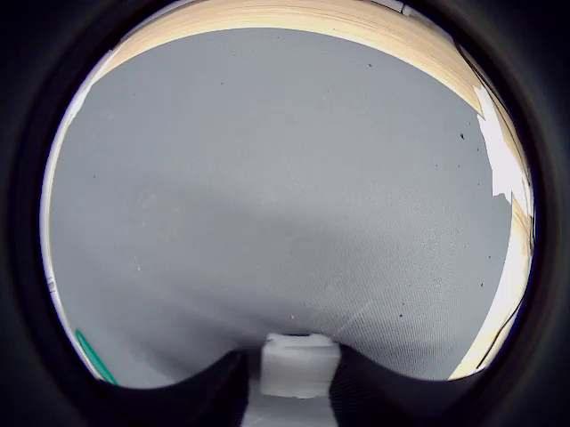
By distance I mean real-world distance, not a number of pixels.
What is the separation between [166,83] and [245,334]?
0.361 ft

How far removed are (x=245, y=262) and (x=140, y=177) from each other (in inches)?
2.15

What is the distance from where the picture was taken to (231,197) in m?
0.08

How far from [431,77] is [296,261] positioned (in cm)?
10.3

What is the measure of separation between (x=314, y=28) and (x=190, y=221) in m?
0.10

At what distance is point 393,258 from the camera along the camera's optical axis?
7.4 cm

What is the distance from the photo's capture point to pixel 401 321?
0.243 feet

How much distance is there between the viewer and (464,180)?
0.234ft

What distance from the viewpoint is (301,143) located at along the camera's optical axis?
0.250 ft

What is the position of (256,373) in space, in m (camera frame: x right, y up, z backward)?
(-0.012, -0.060, -0.079)

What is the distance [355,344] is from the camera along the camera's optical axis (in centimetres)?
7.6

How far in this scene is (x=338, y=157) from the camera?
7.5cm

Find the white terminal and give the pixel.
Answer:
(300, 363)

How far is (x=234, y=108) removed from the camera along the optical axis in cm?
7.8

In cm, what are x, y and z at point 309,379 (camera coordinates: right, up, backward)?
(0.7, -5.3, -6.6)
